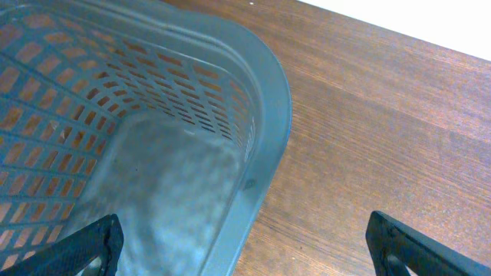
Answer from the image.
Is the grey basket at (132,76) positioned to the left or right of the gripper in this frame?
Left
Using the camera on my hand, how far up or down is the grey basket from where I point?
Up: 8 millimeters
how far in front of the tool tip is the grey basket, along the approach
234 millimeters
